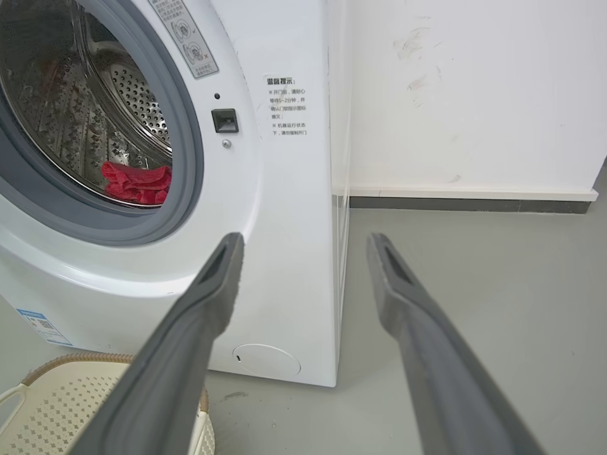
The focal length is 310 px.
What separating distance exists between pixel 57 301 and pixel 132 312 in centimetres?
15.1

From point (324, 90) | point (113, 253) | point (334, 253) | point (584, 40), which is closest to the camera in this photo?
point (324, 90)

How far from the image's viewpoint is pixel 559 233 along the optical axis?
32.34 inches

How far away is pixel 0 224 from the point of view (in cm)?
44.3

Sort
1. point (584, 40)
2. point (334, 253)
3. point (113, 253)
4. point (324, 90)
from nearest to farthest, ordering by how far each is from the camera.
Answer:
1. point (324, 90)
2. point (334, 253)
3. point (113, 253)
4. point (584, 40)

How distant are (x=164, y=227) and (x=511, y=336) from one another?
2.159ft

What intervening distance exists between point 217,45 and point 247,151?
93mm

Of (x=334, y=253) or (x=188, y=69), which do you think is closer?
(x=188, y=69)

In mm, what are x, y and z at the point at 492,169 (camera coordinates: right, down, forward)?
(518, -161, 847)

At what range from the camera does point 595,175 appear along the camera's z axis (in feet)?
2.62

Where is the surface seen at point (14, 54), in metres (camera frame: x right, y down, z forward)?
(-0.415, -0.249, 0.416)

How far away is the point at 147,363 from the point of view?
0.06 metres

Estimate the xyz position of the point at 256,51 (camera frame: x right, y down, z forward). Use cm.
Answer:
(-3.6, -13.3, 23.1)

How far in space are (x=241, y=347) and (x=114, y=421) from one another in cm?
47.6

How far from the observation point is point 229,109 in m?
0.28

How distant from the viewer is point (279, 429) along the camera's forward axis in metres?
0.51

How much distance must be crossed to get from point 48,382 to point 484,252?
940 millimetres

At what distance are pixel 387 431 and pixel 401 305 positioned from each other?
0.53 metres

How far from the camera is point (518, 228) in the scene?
85.4 centimetres

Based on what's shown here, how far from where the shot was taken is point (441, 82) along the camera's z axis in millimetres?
746

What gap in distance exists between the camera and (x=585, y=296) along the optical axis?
0.66 m

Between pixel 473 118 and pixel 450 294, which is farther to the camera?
pixel 473 118

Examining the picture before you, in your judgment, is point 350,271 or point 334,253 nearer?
point 334,253
